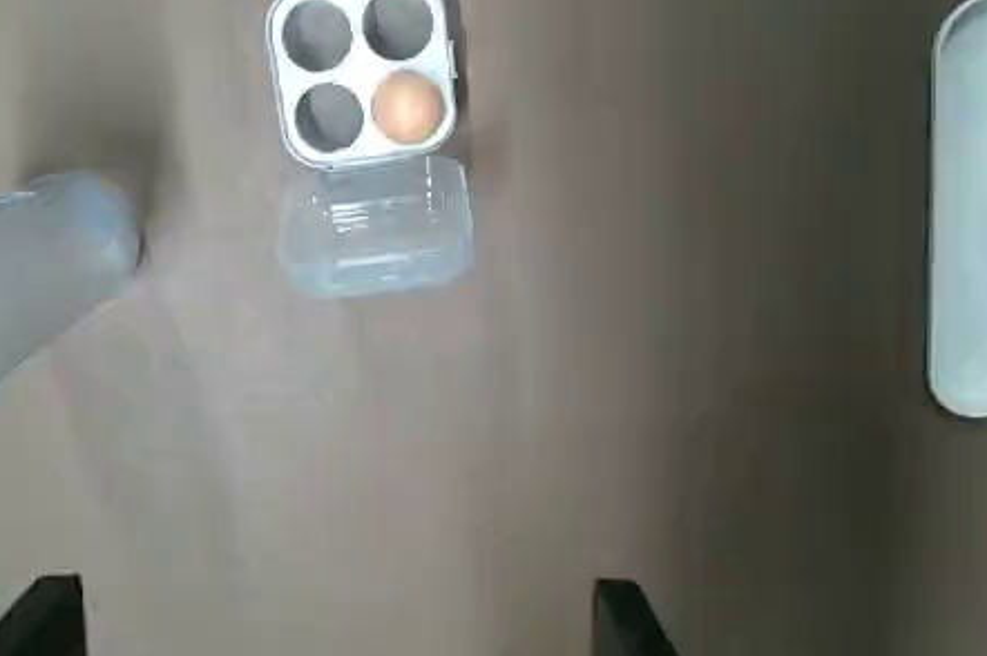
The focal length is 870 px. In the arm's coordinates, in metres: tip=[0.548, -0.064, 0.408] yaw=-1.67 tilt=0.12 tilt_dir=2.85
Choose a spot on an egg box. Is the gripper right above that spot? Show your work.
Egg box: at (367, 68)
Going straight down, the gripper lands at: (395, 278)
Gap right in the picture ≈ -0.018 m
Gap up in the picture ≈ 0.105 m
Picture right, in the arm's axes = (cos(yaw), sin(yaw)) = (cos(-1.67), sin(-1.67)) = (-0.099, -0.995)
Picture up, in the arm's axes = (-sin(yaw), cos(yaw)) = (0.995, -0.099)
Move = gap right × picture right + gap up × picture up = -0.018 × (-0.099, -0.995) + 0.105 × (0.995, -0.099) = (0.106, 0.008) m
Goal = tip + move = (0.548, -0.064) + (0.106, 0.008) = (0.654, -0.056) m
Distance to move = √(0.106² + 0.008²) = 0.106 m
Lined up (within 0.02 m)? 0.106 ≥ 0.02, so no
